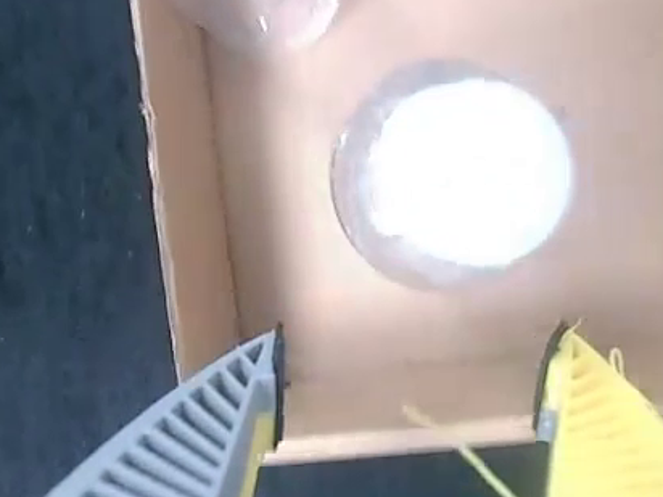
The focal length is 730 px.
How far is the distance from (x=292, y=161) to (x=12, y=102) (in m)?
0.090

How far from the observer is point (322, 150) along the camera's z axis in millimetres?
221

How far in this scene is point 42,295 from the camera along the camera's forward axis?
0.772 feet

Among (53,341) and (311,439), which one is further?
(53,341)

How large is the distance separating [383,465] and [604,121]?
123mm

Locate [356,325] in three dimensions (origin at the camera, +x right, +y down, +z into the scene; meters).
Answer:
(0.008, 0.024, 0.223)

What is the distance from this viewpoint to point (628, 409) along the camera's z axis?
109 millimetres

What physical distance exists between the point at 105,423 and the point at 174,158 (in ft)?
0.325

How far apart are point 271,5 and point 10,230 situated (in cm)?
11.8

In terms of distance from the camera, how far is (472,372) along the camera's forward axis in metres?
0.209

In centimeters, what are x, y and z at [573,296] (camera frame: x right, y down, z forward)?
(7.2, 1.4, 21.4)

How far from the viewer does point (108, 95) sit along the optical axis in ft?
0.751

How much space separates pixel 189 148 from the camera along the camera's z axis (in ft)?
0.647

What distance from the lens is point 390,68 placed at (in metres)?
0.217

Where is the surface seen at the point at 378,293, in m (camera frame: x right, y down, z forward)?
(0.014, 0.014, 0.222)

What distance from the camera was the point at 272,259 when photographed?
0.225 meters

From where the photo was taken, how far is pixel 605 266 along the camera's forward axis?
213mm

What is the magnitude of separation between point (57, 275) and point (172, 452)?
0.152m
